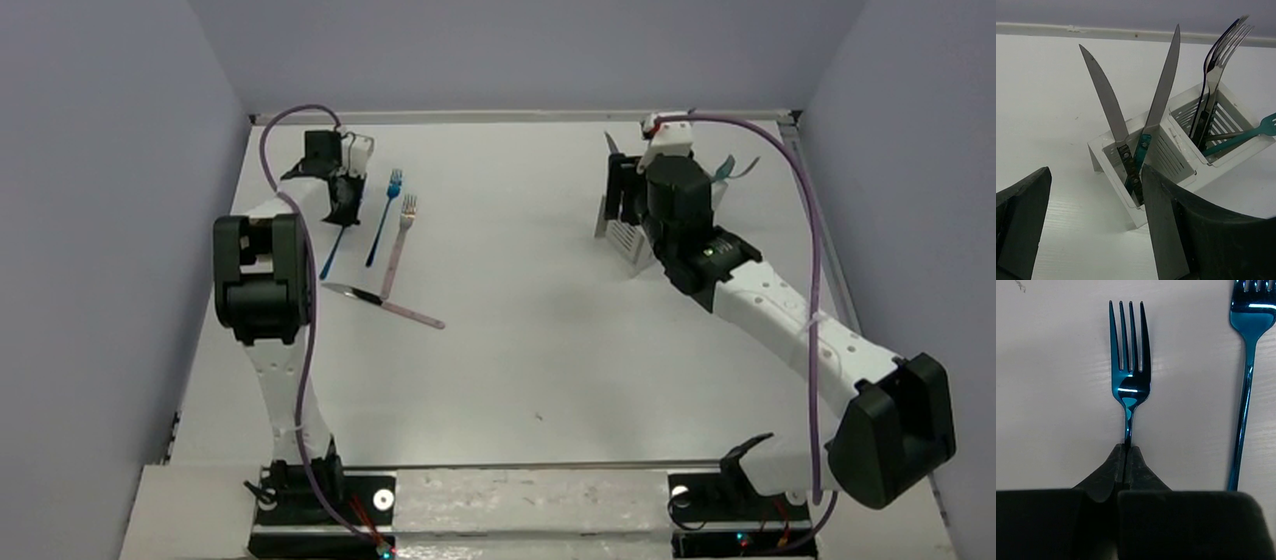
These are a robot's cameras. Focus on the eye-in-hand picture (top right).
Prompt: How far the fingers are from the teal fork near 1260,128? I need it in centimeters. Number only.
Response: 20.9

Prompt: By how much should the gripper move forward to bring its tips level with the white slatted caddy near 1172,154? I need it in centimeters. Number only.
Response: 8.4

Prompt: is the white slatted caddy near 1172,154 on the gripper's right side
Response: Yes

